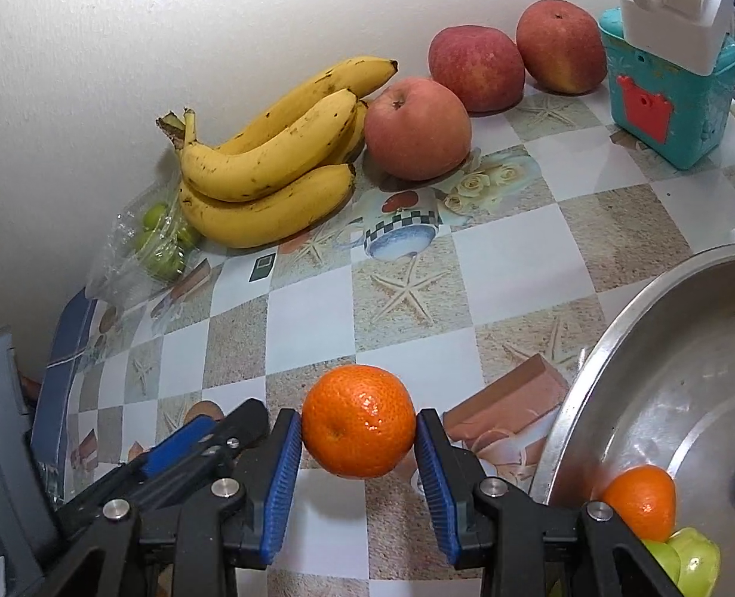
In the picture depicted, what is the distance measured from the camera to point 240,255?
0.311 m

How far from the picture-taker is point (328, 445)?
0.355ft

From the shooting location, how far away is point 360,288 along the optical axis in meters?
0.224

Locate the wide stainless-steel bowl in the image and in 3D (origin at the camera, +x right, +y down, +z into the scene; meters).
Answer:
(595, 393), at (0.086, 0.034, 0.115)

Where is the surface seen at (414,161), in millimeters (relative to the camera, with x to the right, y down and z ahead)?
(30, -87, 219)

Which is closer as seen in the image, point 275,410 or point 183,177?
point 275,410

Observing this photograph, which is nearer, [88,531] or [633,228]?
[88,531]

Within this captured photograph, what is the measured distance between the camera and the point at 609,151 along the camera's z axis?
0.615 ft

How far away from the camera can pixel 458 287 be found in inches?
7.65

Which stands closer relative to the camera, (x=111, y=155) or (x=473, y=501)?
(x=473, y=501)

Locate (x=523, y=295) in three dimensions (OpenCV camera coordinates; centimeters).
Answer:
(8.0, -0.3, 17.6)

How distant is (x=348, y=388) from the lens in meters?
0.112

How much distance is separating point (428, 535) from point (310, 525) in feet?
0.219

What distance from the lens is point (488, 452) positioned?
0.491ft

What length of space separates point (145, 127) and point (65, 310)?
1.600 feet

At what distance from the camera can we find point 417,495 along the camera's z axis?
15.4 centimetres

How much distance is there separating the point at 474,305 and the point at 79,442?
1.540ft

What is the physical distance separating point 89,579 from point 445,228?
226 mm
